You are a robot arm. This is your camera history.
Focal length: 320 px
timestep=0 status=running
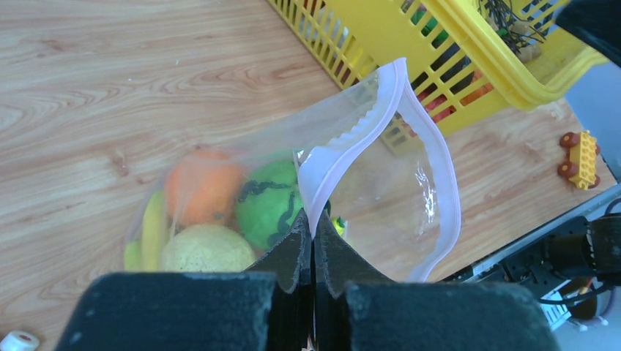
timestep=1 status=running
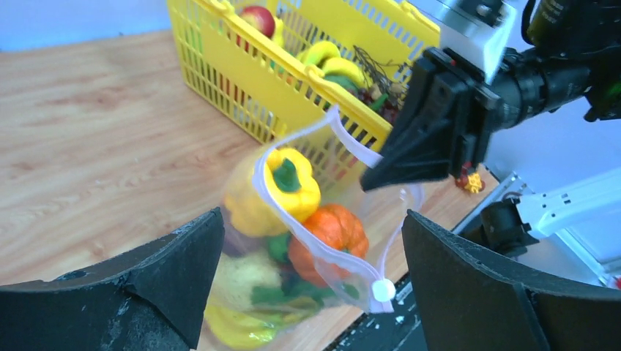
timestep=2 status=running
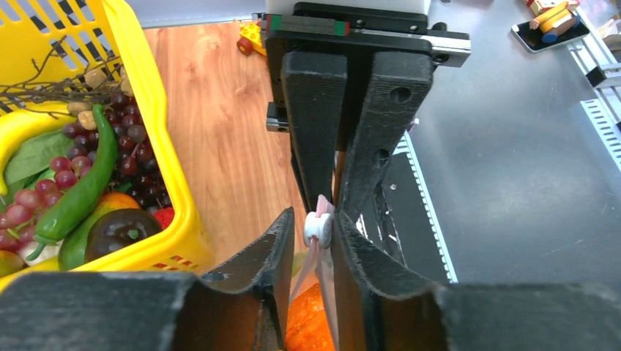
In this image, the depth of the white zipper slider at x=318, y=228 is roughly 0.14 meters.
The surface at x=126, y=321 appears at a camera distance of 0.03 meters.
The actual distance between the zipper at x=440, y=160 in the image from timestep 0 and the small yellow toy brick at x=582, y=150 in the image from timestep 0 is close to 0.53 meters.
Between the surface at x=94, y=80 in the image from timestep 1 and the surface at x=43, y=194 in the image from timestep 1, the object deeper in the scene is the surface at x=94, y=80 in the image from timestep 1.
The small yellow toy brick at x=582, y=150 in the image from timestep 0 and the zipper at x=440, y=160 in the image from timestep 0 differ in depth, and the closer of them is the zipper.
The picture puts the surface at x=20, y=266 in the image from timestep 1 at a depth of 0.39 meters.
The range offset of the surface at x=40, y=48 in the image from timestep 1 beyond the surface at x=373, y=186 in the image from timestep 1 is 0.27 meters.
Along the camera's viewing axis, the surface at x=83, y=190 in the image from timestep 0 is 0.35 meters out.
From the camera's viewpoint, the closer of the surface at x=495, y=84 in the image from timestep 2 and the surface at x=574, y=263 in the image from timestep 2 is the surface at x=574, y=263 in the image from timestep 2.
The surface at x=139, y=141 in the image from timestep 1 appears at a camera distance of 0.53 meters.
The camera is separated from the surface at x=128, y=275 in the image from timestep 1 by 0.07 meters.
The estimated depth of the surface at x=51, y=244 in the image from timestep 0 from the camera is 0.33 meters.
